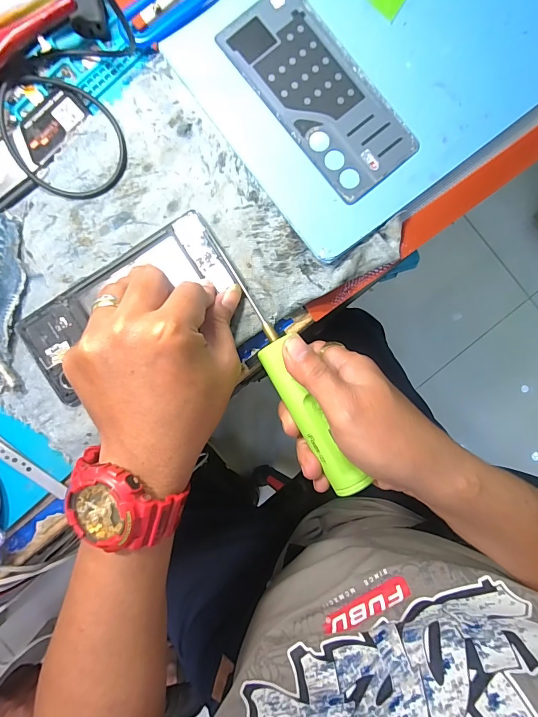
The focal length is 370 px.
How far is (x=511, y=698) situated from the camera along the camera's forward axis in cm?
19.0

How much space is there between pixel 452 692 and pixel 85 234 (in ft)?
1.291

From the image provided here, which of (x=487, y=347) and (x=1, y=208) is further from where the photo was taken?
(x=487, y=347)

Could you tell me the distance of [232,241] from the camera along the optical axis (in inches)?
11.22

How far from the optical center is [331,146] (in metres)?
0.281

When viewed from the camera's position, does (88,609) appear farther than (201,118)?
No

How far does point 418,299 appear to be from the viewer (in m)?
1.107

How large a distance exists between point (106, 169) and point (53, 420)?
0.641 ft

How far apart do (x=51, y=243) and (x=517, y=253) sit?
118.9 centimetres

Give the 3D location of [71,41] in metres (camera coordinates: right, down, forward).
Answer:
(-0.147, -0.237, 0.289)

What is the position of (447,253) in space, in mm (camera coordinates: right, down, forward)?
(524, -308, 1076)

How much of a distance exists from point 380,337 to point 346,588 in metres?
0.363

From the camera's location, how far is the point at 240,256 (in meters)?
0.285

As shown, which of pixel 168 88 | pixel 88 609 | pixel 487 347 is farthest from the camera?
pixel 487 347

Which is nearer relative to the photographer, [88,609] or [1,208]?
[88,609]

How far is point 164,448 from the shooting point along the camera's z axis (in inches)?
8.66

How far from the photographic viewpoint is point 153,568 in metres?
0.238

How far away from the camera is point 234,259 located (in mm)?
287

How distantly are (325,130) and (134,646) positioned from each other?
37.9cm

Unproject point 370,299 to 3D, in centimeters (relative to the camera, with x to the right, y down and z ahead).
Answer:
(29.8, -17.3, 108.4)

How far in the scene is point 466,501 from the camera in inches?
8.84

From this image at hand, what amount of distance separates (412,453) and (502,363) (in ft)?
3.758

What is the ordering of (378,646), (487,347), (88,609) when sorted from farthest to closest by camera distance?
(487,347), (378,646), (88,609)
